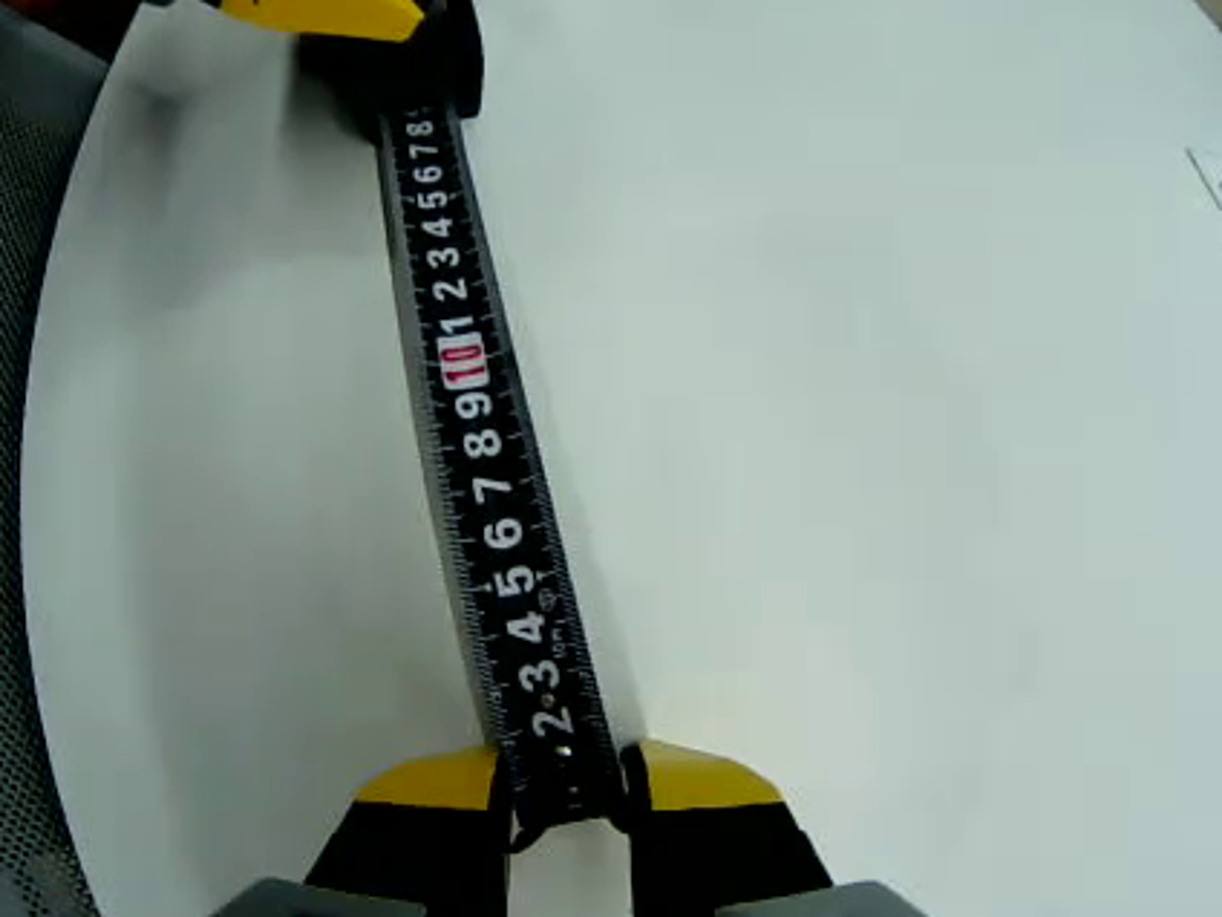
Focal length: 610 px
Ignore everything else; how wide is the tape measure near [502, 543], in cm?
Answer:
2.3
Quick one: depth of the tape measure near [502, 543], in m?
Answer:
0.121
